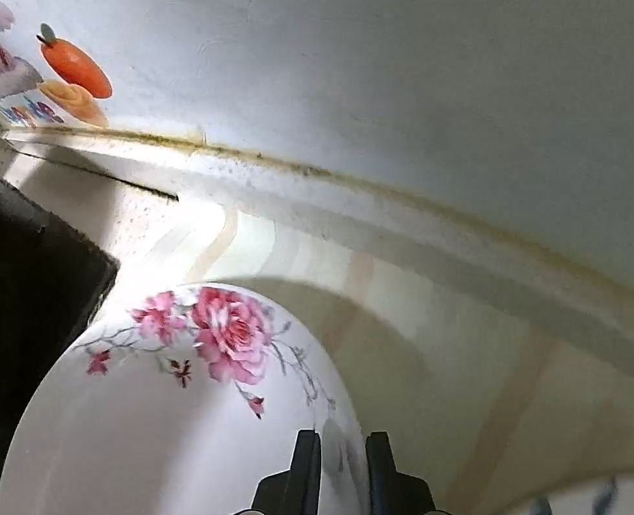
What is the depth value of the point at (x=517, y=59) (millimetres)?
around 65 mm
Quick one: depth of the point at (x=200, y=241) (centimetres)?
around 22 cm
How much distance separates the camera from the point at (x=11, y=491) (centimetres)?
around 13 cm
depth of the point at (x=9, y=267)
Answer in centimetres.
around 30 cm
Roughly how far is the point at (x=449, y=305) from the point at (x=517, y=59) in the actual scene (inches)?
around 4 in
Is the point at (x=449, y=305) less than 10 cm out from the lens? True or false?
false
